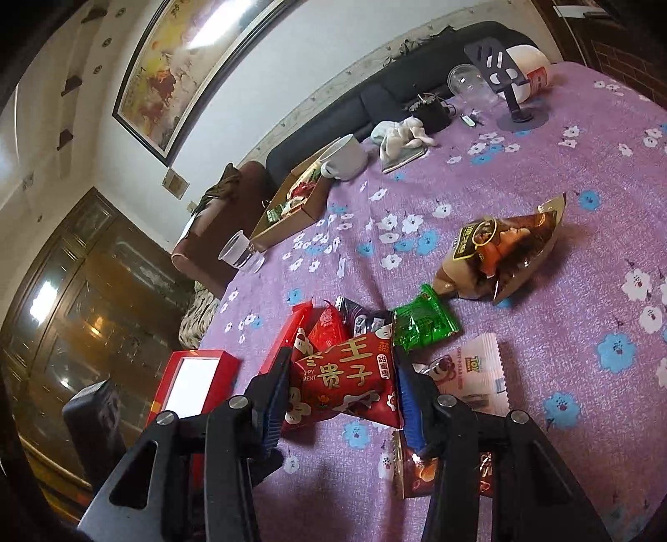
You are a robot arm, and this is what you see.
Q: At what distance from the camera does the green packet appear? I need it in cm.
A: The camera is 16.2 cm from the green packet.
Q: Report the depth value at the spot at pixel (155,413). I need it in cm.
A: The spot at pixel (155,413) sits about 38.5 cm away.
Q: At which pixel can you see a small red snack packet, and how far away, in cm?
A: (346,375), 10.2 cm
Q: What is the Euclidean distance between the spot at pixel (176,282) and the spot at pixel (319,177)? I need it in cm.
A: approx 321.8 cm
